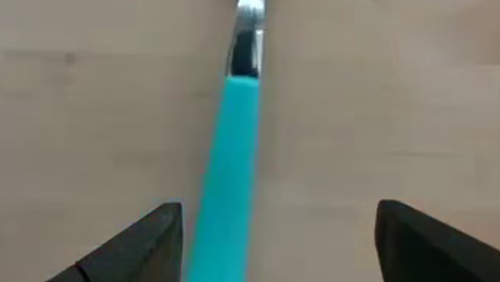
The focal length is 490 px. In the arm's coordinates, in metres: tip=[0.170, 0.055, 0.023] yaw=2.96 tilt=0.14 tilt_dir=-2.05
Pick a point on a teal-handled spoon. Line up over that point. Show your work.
Teal-handled spoon: at (231, 162)
Where the gripper would land: (264, 163)
Offset right in the picture ≈ -0.011 m
Offset up in the picture ≈ 0.003 m
Picture right, in the arm's axes = (cos(yaw), sin(yaw)) = (cos(2.96), sin(2.96)) = (-0.984, 0.181)
Picture up, in the arm's axes = (-sin(yaw), cos(yaw)) = (-0.181, -0.984)
Move = offset right * picture right + offset up * picture up = -0.011 * (-0.984, 0.181) + 0.003 * (-0.181, -0.984) = (0.010, -0.005) m
Target = tip + move = (0.170, 0.055) + (0.010, -0.005) = (0.180, 0.050) m
Length of the move = sqrt(0.010^2 + (-0.005)^2) = 0.011 m
Lined up already (within 0.02 m)? 0.011 < 0.02, so yes
